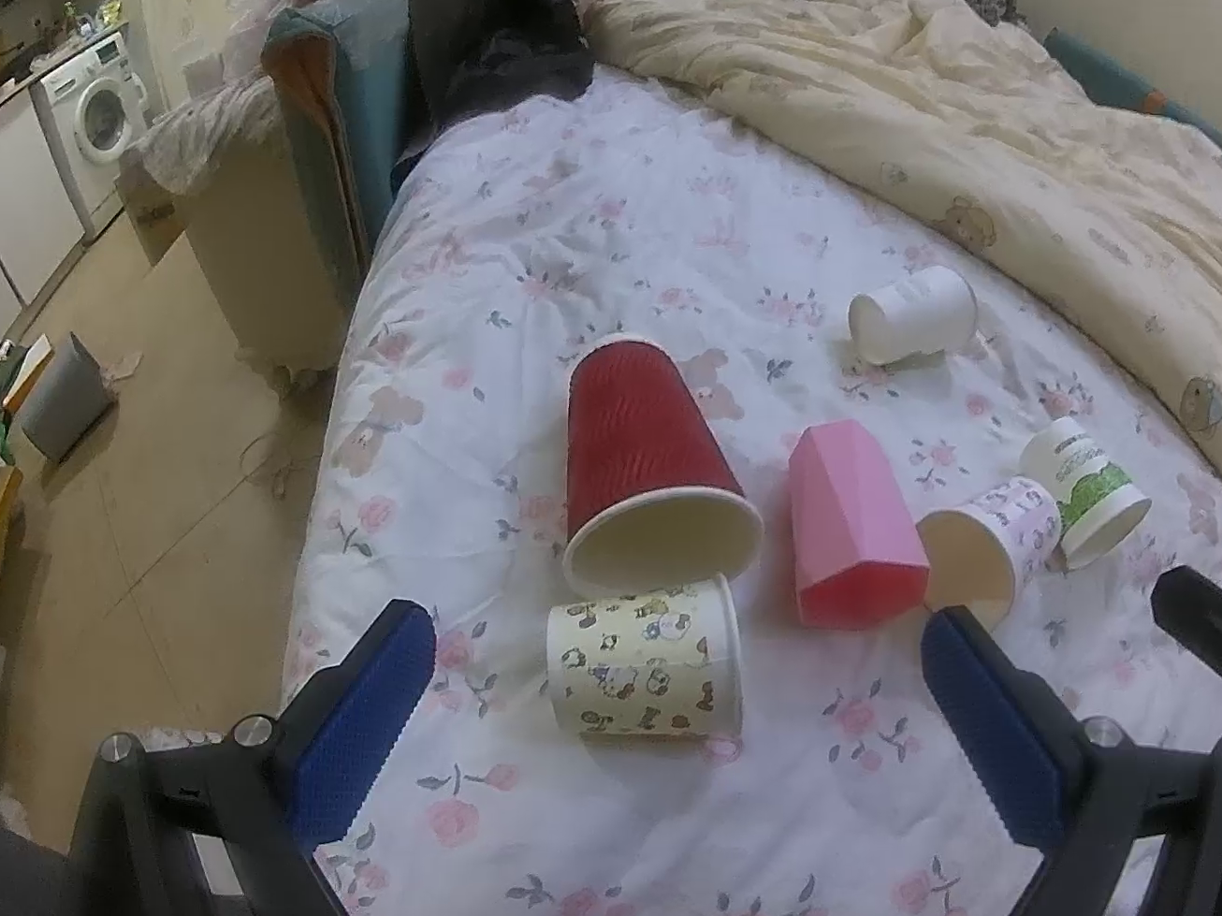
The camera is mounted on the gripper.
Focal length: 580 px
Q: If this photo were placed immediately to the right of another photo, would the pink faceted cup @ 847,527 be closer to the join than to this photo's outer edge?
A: No
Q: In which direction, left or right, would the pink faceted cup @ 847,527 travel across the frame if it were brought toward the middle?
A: Left
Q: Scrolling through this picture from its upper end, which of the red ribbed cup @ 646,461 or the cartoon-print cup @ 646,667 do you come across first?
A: The red ribbed cup
